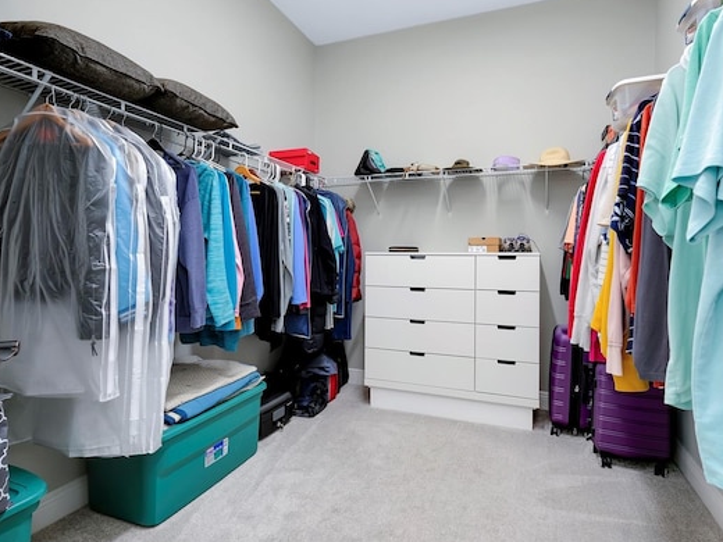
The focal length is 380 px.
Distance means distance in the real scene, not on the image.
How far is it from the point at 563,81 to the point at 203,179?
243 cm

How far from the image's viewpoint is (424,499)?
1646 millimetres

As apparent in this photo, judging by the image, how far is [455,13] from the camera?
2.77 meters

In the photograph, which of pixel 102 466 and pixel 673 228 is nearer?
pixel 673 228

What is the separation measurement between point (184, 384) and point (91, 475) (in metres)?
0.46

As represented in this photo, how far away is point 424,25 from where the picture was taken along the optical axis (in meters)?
2.92

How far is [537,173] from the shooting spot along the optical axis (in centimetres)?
261

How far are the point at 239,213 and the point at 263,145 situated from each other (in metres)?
1.17

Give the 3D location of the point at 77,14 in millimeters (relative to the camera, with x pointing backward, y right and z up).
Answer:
(-1647, -1153, 1049)

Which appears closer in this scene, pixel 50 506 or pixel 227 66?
pixel 50 506

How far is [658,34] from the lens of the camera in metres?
2.27

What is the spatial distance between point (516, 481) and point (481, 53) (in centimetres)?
279

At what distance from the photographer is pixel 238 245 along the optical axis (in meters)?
1.74

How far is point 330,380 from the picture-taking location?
112 inches

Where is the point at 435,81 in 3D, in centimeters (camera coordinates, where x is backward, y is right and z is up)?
(-291, 58, 147)

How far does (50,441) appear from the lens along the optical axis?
50.8 inches

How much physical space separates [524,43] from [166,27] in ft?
7.49

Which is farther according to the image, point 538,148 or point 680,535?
point 538,148

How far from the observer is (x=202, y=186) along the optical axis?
1.68 meters

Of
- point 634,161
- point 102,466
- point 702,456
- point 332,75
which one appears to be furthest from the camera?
point 332,75

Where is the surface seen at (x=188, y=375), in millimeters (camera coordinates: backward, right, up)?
(-1882, -802, -490)

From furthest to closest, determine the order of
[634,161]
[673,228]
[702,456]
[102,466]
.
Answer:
[102,466], [634,161], [673,228], [702,456]

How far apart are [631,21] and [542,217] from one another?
138 centimetres
